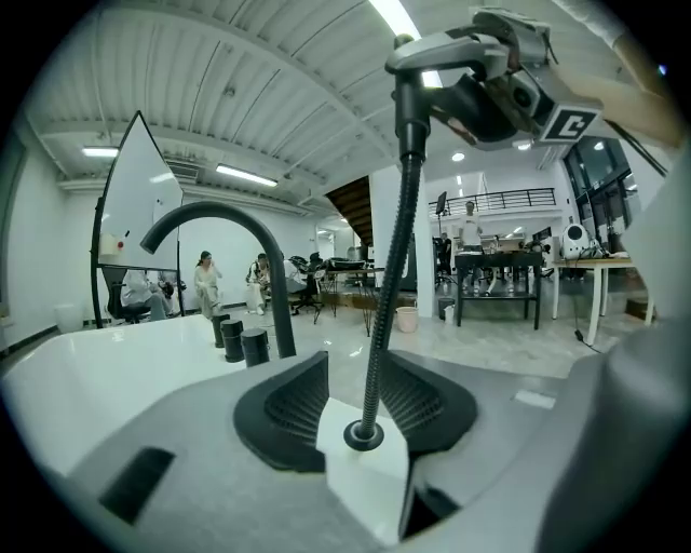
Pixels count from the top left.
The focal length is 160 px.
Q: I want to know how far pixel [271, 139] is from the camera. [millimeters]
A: 2038
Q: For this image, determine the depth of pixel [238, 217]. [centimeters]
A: 21.4
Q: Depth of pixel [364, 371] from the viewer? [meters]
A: 1.143
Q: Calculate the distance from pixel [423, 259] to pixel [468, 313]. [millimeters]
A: 1035
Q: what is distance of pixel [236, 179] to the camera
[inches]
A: 114.9
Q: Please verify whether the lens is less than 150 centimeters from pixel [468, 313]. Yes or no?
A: no
